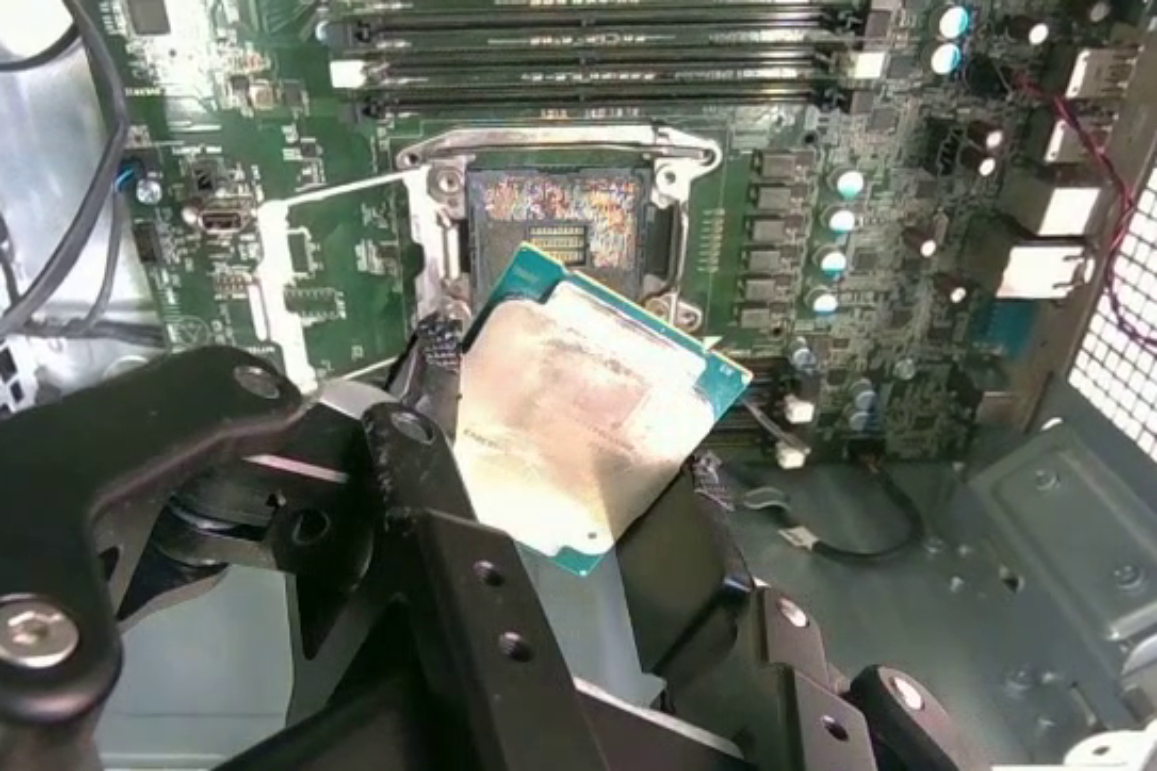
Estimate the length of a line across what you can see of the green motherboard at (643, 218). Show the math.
Physical span ≈ 30.0 cm
Edge pixels: (135, 218), (1089, 218)
Span in pixels = 1089 - 135 = 954 px
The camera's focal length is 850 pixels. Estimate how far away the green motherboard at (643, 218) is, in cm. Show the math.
Depth = focal length × physical span / span in pixels = 850 × 30.0 / 954 = 26.7 cm
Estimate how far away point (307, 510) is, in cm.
11.0
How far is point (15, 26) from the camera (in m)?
0.259
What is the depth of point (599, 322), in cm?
13.4
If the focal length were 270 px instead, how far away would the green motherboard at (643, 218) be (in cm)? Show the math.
Depth = focal length × physical span / span in pixels = 270 × 30.0 / 954 = 8.5 cm
